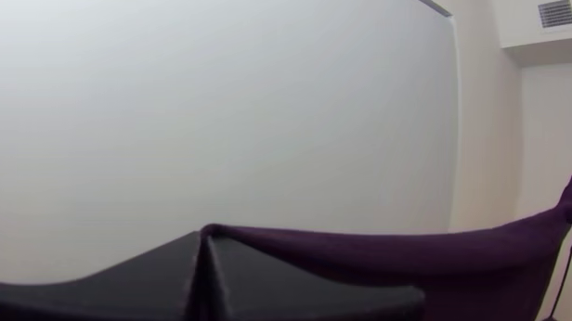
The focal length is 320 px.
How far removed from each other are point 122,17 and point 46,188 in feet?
1.01

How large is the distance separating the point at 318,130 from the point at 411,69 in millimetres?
315

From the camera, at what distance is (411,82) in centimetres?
71.1

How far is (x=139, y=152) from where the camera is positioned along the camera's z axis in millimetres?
460

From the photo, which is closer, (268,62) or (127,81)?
(127,81)

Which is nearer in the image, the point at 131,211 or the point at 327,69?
the point at 131,211

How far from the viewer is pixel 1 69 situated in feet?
1.13

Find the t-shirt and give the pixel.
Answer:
[372,254]

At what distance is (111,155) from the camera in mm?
440

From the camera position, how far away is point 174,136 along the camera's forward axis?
48.3 cm

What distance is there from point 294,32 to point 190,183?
33.5 cm

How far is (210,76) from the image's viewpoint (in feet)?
1.65

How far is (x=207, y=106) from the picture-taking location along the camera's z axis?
0.50 meters

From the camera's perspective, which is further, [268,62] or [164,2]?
[268,62]

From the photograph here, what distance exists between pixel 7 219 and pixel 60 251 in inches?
4.26

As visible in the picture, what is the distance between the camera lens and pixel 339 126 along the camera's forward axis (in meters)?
0.62

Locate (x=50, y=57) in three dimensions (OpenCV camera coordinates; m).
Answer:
(-0.359, -0.167, 0.384)

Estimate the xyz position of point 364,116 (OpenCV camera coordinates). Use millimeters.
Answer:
(165, -89, 648)
